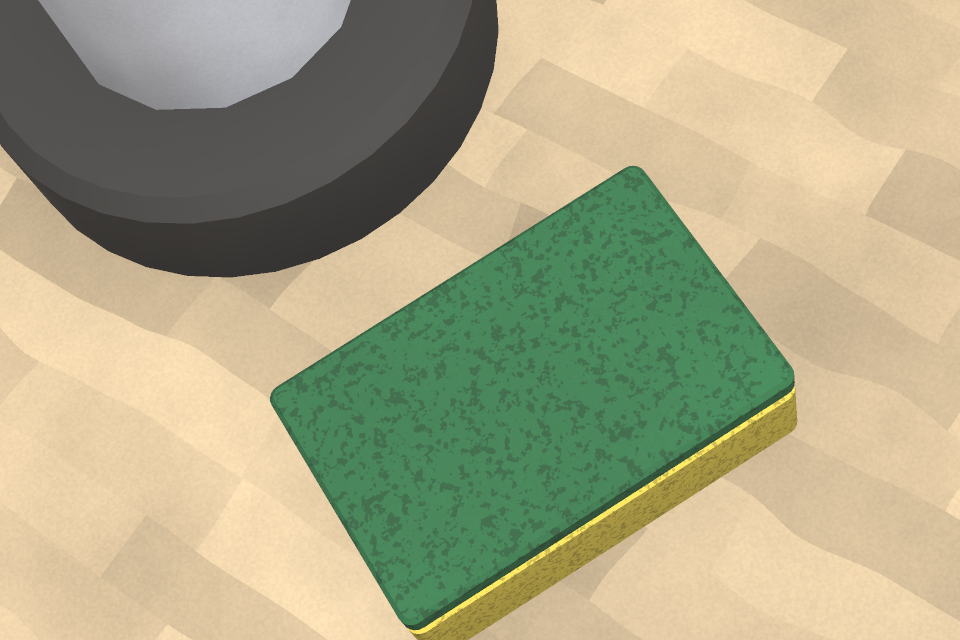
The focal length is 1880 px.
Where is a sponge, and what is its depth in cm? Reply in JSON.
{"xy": [538, 408], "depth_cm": 35.5}
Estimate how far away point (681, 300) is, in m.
0.36
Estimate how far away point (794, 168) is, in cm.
39.7
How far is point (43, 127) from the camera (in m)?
0.39
